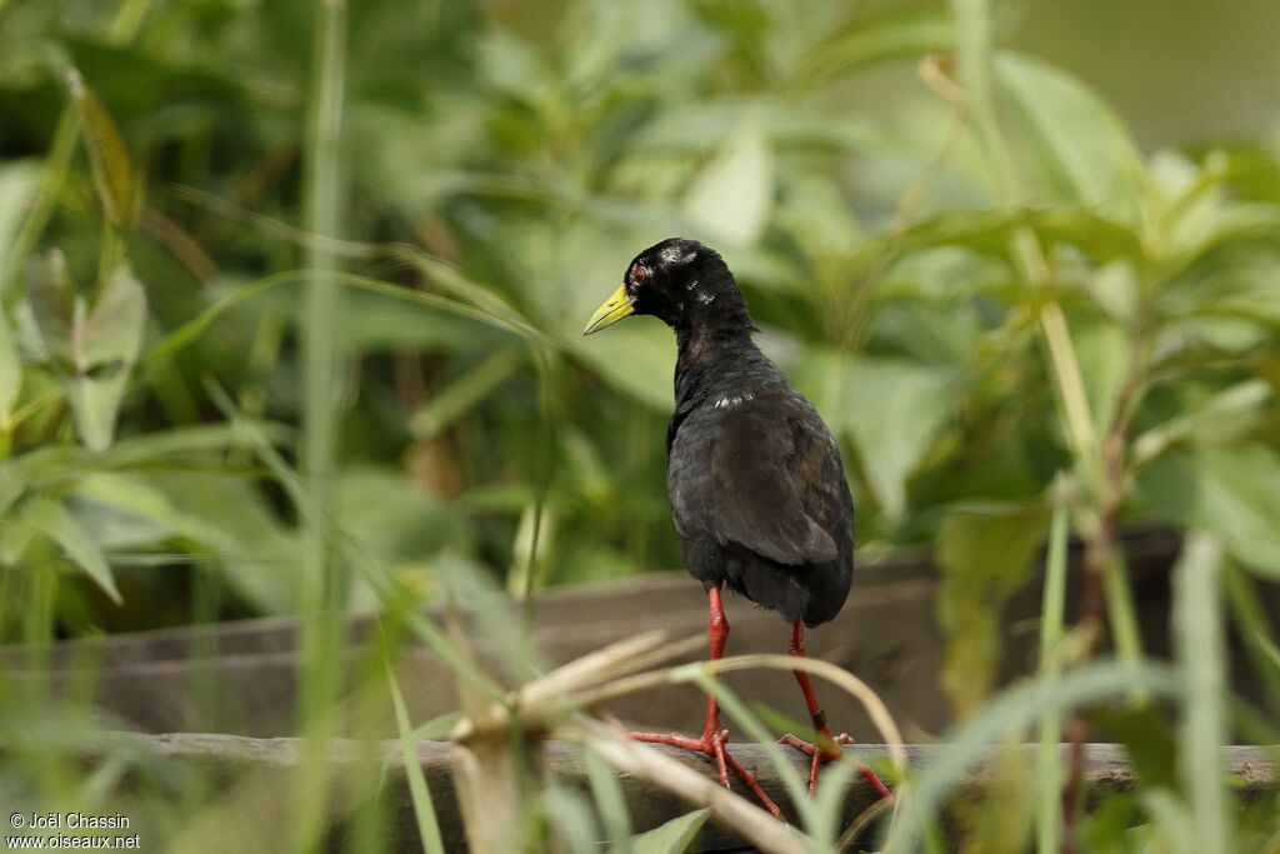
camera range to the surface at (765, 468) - 66.4 centimeters
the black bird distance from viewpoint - 66.3 centimeters
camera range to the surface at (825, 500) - 66.8 centimeters
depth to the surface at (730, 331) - 71.6 centimeters
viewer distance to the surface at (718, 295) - 71.6 centimeters
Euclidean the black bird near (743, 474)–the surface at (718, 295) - 7.9 centimeters
